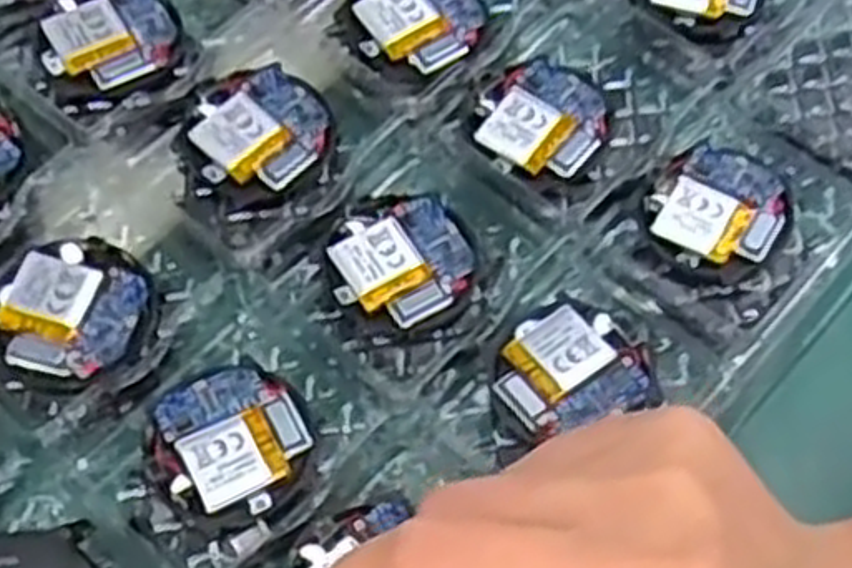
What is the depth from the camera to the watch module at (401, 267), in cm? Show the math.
Opposite edges: (324, 264), (478, 264)
True size parallel to the image plane ≈ 4.3 cm
Apparent size = 478 − 324 = 154 px
Focal length ≈ 1170 px
Depth = focal length × true size ÷ apparent size = 1170 × 4.3 ÷ 154 = 32.7 cm
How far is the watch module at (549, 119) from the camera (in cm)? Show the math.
Opposite edges: (473, 118), (611, 118)
True size parallel to the image plane ≈ 4.0 cm
Apparent size = 611 − 473 = 138 px
Depth = focal length × true size ÷ apparent size = 1170 × 4.0 ÷ 138 = 33.9 cm
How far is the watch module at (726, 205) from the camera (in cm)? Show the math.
Opposite edges: (643, 213), (793, 213)
True size parallel to the image plane ≈ 4.2 cm
Apparent size = 793 − 643 = 150 px
Depth = focal length × true size ÷ apparent size = 1170 × 4.2 ÷ 150 = 32.8 cm
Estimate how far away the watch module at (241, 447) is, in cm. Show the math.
Opposite edges: (230, 364), (230, 531)
True size parallel to the image plane ≈ 4.3 cm
Apparent size = 531 − 364 = 167 px
Depth = focal length × true size ÷ apparent size = 1170 × 4.3 ÷ 167 = 30.1 cm
